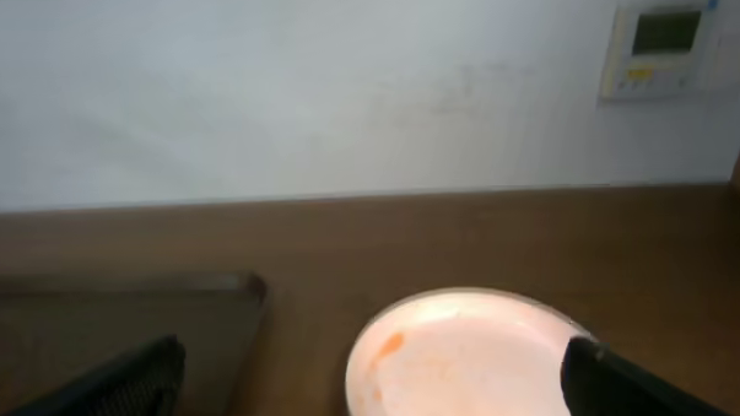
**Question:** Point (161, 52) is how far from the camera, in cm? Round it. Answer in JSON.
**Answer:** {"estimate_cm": 55}

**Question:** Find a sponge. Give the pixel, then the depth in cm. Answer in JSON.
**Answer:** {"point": null, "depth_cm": null}

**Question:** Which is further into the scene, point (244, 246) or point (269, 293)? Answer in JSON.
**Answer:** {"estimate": "point (244, 246)"}

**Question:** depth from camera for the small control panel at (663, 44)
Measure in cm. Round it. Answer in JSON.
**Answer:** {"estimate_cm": 54}

